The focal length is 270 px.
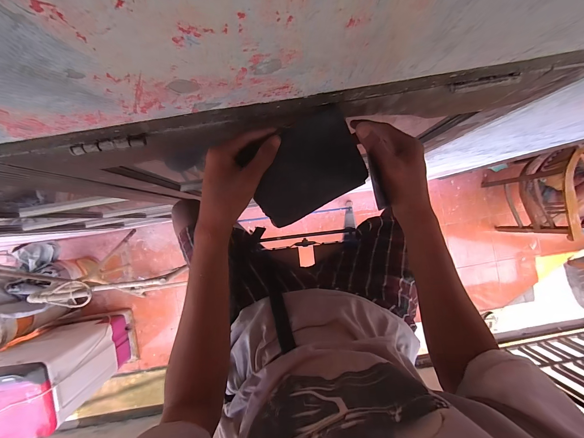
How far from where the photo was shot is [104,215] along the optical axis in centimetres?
114.2

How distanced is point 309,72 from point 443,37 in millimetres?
105

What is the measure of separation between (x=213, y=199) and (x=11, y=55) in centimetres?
17.6

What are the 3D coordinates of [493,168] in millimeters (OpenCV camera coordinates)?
(1731, -429, 2292)

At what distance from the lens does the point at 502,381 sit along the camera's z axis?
0.284 metres

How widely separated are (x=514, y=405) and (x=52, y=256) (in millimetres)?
2672

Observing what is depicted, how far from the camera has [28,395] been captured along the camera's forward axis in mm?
1484

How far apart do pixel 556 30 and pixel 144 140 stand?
41.4cm

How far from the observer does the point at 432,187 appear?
2603 mm

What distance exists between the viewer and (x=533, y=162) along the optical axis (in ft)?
6.689

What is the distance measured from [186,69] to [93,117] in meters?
0.118

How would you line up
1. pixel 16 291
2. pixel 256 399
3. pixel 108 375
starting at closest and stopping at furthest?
pixel 256 399, pixel 16 291, pixel 108 375

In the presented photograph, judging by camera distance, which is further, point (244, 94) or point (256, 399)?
point (256, 399)

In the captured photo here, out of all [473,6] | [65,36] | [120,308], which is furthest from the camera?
[120,308]

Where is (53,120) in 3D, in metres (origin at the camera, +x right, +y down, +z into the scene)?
(-0.213, -0.088, 0.239)

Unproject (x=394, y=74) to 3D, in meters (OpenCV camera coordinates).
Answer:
(0.100, -0.141, 0.260)

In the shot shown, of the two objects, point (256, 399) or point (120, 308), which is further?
point (120, 308)

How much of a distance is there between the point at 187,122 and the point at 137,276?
251.4 cm

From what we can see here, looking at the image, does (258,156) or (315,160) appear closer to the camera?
(258,156)

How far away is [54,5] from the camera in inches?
4.96

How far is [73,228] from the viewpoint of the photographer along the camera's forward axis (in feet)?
4.747

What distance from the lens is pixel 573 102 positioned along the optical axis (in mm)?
526

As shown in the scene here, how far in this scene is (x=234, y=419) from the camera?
0.404m
